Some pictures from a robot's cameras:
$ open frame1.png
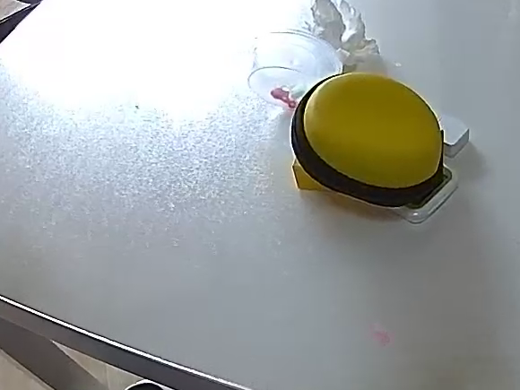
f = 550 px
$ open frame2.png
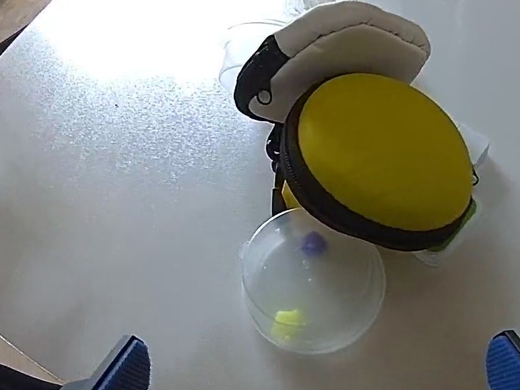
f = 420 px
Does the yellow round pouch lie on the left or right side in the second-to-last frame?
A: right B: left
A
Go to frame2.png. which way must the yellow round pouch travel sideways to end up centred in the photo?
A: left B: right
A
